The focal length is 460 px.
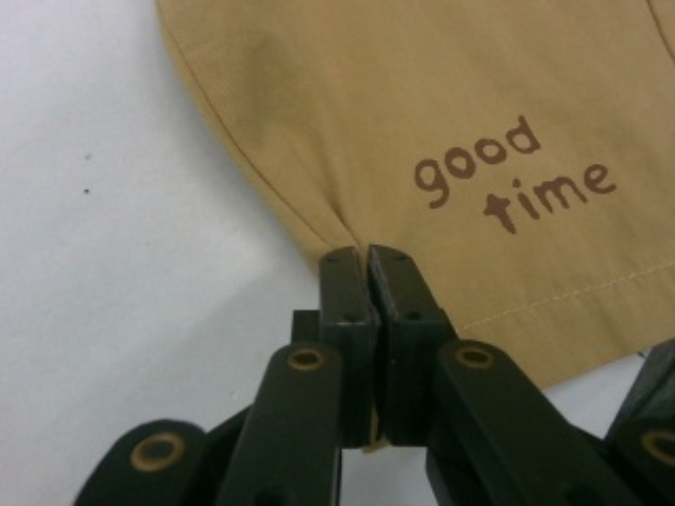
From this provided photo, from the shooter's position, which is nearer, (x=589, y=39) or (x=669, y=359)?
(x=589, y=39)

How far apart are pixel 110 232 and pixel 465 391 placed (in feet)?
0.301

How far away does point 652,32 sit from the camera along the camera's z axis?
149 millimetres

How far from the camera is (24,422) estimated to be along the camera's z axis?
98 mm

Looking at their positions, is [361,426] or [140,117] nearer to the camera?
[361,426]

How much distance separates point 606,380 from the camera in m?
0.106

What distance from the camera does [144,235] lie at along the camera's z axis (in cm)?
11.3

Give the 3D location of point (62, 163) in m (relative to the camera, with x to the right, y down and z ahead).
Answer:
(-0.070, -0.023, 0.115)

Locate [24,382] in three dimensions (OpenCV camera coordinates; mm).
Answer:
(-71, 29, 100)

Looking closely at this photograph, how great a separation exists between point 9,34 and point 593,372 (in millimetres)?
171

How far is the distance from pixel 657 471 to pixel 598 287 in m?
0.068

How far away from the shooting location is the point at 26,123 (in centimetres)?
11.6

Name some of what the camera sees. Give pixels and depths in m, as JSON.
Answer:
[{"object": "garment", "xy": [467, 117], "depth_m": 0.122}]

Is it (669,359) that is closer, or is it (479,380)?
(479,380)

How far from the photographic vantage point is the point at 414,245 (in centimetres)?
10.5

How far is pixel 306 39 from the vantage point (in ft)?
0.362

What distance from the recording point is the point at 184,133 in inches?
4.78

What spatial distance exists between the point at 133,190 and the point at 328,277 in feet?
0.197
